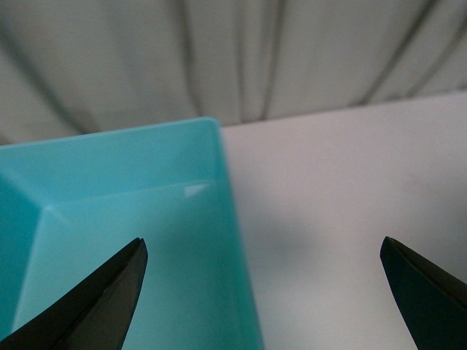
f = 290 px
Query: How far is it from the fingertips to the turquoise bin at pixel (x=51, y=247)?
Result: Around 32.5cm.
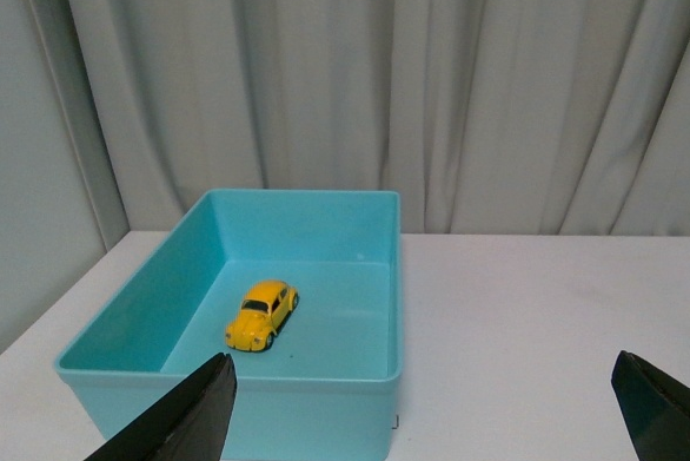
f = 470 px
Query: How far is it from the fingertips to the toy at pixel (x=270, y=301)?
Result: Around 38.7cm.
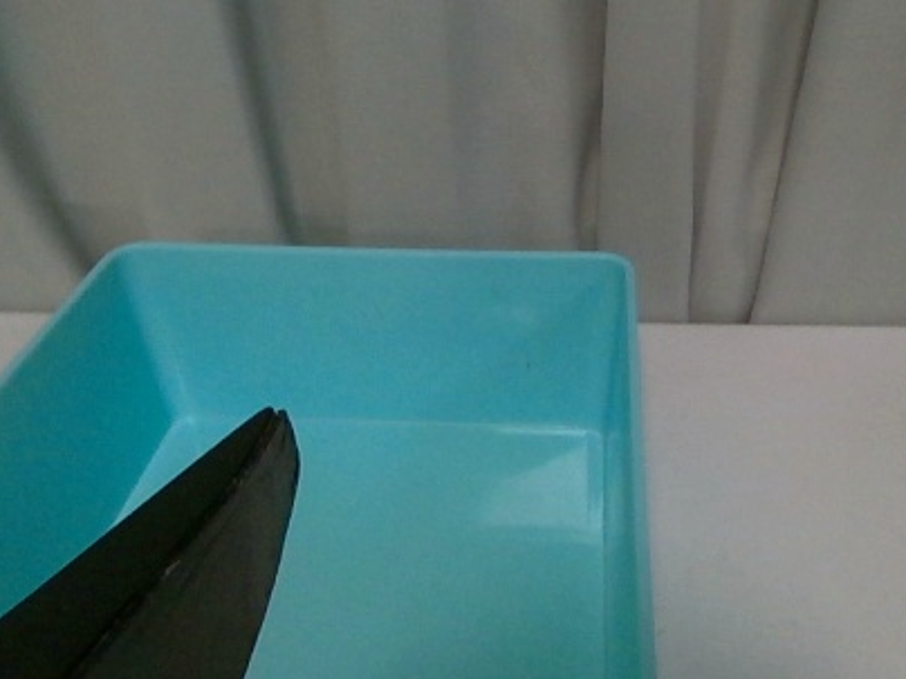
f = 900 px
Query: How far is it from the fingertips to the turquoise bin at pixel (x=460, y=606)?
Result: Around 30.6cm.
